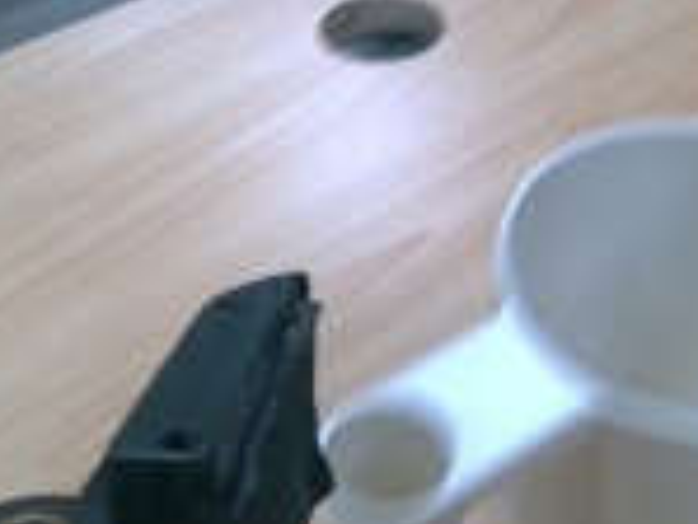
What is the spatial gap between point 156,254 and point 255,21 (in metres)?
0.133

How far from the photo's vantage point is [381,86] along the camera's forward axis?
0.378 metres

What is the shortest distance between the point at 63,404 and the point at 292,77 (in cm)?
15.9

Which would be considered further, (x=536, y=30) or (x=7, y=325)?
(x=536, y=30)

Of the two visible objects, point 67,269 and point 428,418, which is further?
point 67,269

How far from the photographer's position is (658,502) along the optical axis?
16.9 centimetres

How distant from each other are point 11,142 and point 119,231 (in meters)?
0.066

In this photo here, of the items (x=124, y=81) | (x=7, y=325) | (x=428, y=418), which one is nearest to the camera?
(x=428, y=418)

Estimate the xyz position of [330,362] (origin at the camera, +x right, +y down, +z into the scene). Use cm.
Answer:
(-0.5, 2.9, 28.8)

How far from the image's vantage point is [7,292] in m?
0.317

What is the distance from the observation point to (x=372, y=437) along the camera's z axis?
5.98 inches

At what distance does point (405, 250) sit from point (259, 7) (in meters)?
0.155

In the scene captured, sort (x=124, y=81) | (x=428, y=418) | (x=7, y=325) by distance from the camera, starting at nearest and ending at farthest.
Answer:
(x=428, y=418), (x=7, y=325), (x=124, y=81)

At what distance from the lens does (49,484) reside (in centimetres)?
26.7

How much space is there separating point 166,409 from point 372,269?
0.775 feet

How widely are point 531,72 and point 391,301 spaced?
12.5 centimetres

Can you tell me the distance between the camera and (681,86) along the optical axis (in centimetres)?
36.5

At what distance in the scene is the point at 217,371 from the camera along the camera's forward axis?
0.082m

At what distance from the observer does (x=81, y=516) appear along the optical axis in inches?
2.81

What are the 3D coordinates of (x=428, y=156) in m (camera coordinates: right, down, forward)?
(0.028, -0.036, 0.347)

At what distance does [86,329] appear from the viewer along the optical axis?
30.4cm

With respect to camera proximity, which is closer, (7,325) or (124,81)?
(7,325)

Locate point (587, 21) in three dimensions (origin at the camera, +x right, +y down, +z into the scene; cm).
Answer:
(9.6, -9.6, 40.0)
